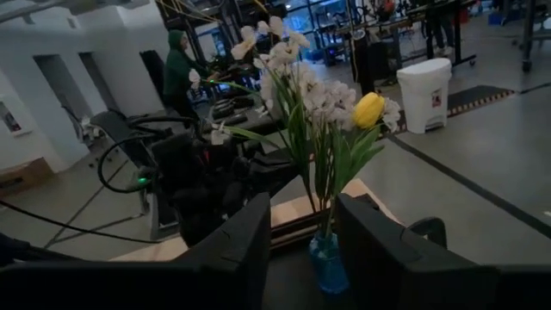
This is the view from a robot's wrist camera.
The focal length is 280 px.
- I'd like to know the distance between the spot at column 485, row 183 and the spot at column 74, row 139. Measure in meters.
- Roughly 5.960 m
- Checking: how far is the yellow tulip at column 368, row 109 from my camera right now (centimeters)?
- Roughly 36.8 cm
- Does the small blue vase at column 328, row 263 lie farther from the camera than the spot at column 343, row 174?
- Yes
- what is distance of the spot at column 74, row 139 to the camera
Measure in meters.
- Roughly 5.013 m
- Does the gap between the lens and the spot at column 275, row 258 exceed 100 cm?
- No
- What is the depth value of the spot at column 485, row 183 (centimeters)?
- Roughly 184.0 cm
